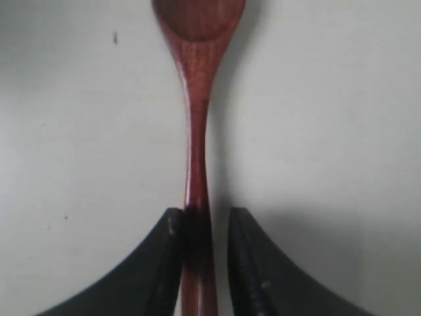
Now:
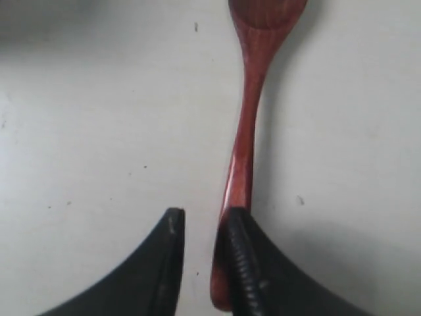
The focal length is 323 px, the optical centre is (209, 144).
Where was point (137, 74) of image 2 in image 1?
[48, 100]
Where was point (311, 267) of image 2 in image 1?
hidden
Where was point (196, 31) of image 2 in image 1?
[116, 43]
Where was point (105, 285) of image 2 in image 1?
on the gripper
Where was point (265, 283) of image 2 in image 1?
on the gripper
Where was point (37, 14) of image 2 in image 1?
out of view
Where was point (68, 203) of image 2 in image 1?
out of view
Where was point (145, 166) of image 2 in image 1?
[70, 211]
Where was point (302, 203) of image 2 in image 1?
hidden
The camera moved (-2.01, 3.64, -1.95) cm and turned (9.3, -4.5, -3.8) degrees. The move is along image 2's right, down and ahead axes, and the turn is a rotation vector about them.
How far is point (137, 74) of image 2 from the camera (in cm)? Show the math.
Match in image 1: (48, 100)
Lens distortion: small
Corrected for the turn = (48, 100) rotated by (-9.3, 4.5, 3.8) degrees = (81, 144)
Shift in y = 144 − 74 = 70 px
Pixels from centre = 144 − 144 = 0 px
Depth = (focal length × move down − pixels from centre × move ahead) ÷ shift = (323 × 3.64 − 0 × (-1.95)) ÷ 70 = (1175.72 − 0) ÷ 70 = 1175.72 ÷ 70 = 16.8 cm
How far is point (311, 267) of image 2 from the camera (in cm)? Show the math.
Match in image 1: hidden, so can't triangulate
Estimated depth ≈ 14.6 cm
